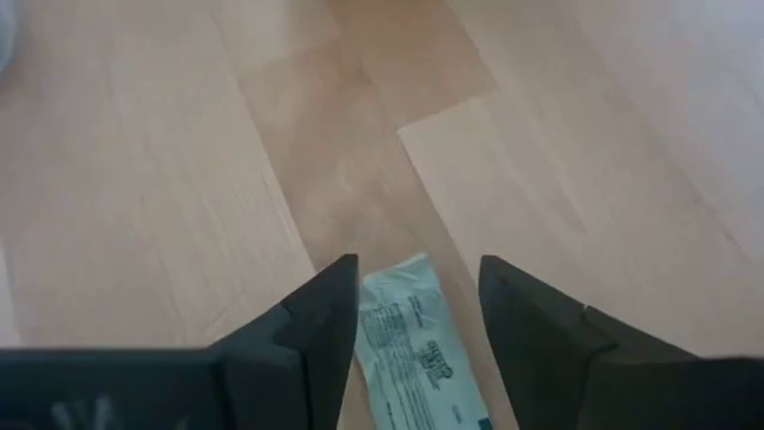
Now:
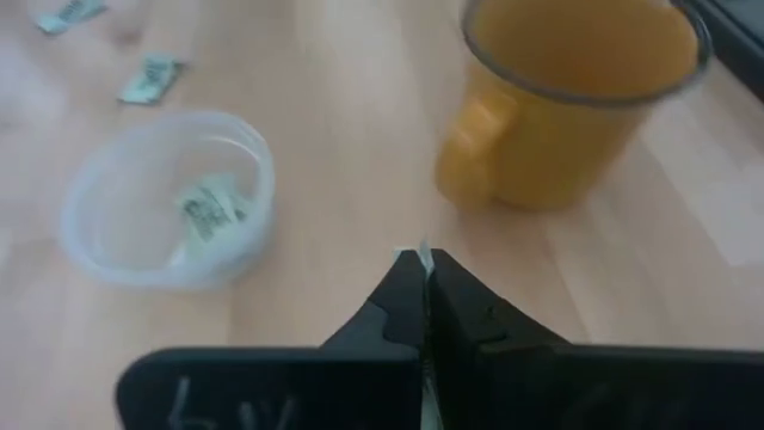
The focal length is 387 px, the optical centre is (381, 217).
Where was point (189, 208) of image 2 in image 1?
out of view
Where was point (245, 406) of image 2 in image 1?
on the gripper
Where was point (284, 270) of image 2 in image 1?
[58, 77]
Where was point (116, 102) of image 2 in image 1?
out of view
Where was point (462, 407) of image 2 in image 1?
on the gripper
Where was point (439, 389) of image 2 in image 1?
on the gripper
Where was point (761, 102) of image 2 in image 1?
out of view
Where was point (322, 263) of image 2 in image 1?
[116, 56]
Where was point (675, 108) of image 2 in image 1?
out of view
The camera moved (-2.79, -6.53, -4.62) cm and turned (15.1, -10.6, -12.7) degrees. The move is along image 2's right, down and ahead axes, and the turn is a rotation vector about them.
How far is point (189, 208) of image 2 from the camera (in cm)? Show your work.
Match in image 1: out of view, so can't triangulate
Estimated depth: about 23.9 cm
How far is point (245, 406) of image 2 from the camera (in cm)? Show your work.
Match in image 1: it moves with the camera, so can't triangulate
Estimated depth: about 3.6 cm
